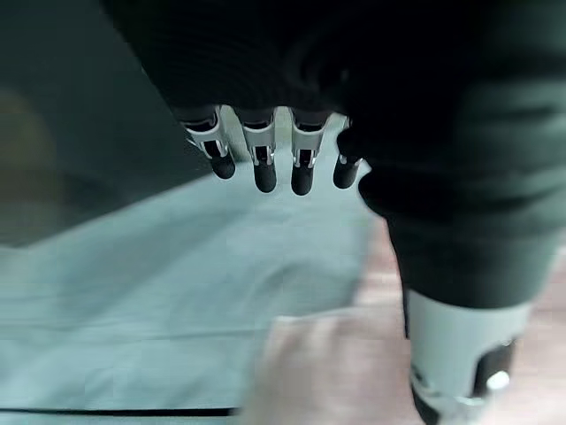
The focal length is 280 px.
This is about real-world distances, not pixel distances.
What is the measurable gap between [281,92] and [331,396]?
205 mm

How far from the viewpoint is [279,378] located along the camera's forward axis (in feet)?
0.718

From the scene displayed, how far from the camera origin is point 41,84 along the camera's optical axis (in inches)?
8.50

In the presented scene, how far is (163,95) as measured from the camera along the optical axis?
94mm

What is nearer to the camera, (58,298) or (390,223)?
(390,223)

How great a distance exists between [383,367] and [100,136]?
1.064 feet

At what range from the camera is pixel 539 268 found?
63 millimetres

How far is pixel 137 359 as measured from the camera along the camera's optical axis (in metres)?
0.279

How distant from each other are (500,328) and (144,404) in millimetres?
299

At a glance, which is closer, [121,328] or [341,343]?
[341,343]

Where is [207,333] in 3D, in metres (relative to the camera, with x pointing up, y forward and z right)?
(-0.098, 0.258, -0.076)

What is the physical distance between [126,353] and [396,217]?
32.2 centimetres

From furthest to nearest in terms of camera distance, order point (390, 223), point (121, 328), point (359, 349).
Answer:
point (121, 328), point (359, 349), point (390, 223)

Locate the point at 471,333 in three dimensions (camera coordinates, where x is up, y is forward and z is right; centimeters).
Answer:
(-2.9, 7.7, 5.1)

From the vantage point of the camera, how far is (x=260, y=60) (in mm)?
70

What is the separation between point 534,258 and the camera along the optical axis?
0.199 ft

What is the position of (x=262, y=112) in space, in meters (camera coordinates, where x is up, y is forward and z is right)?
(0.053, 0.128, -0.012)

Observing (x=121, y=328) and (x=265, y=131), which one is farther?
(x=121, y=328)

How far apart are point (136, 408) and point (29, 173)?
0.296 metres

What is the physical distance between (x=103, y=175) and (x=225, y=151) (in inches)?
10.28

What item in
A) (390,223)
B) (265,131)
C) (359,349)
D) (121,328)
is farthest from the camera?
(121,328)

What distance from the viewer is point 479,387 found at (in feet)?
0.275

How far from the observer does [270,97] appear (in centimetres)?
8.3
